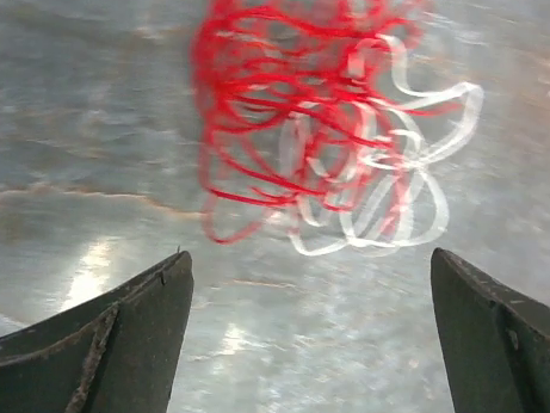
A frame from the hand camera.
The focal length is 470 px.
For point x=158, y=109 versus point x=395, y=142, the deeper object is point x=395, y=142.
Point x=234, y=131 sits 20.1 cm from the camera.
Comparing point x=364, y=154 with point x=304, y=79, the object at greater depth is point x=364, y=154.
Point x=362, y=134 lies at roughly 24.2 cm from the camera.
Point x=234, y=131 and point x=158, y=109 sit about 3.4 cm from each other.
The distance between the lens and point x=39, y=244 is 17.0 cm.
